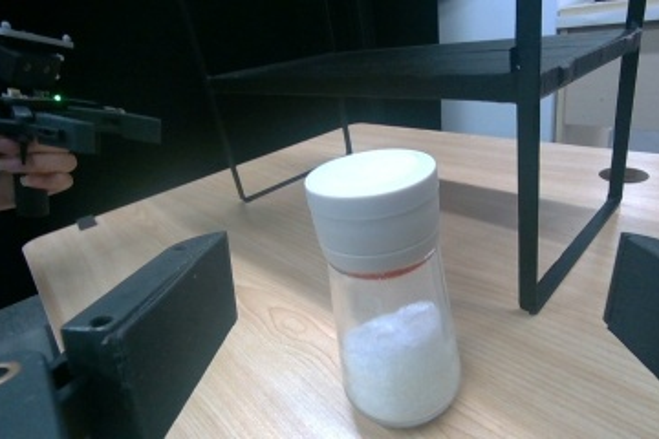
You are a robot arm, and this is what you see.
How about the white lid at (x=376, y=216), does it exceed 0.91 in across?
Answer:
yes
